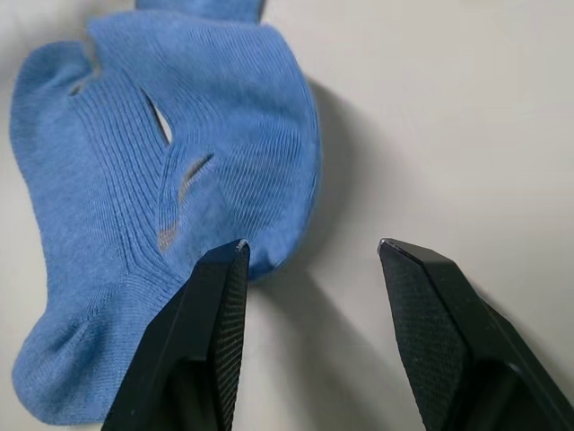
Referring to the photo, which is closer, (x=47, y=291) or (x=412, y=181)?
(x=412, y=181)

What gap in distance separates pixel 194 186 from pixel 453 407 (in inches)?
3.61

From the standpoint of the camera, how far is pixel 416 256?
0.255ft

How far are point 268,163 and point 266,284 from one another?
1.45 inches

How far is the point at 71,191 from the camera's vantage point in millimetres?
143

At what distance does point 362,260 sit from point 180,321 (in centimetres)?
5.7

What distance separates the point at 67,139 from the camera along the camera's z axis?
0.161 metres

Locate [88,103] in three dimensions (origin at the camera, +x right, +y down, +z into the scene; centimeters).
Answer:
(-9.3, -5.2, 16.3)

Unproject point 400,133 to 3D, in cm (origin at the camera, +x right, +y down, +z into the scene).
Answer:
(3.6, -2.6, 11.1)

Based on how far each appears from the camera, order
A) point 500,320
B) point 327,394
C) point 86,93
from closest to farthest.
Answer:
point 500,320 → point 327,394 → point 86,93

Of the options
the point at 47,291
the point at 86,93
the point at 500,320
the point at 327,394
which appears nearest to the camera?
the point at 500,320

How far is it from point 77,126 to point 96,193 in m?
0.048

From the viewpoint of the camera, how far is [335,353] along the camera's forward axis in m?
0.098

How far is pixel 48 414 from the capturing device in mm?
106

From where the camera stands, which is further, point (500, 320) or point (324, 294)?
point (324, 294)

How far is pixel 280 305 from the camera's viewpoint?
10.5cm

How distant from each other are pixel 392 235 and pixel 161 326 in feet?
0.219

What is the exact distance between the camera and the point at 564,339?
0.084 m

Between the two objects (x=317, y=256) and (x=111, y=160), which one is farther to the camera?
(x=111, y=160)

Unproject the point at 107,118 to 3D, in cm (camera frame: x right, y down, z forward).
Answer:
(-7.9, -4.2, 15.4)

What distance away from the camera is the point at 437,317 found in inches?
2.58

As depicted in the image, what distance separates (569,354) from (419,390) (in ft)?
0.133

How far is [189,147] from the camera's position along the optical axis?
130mm
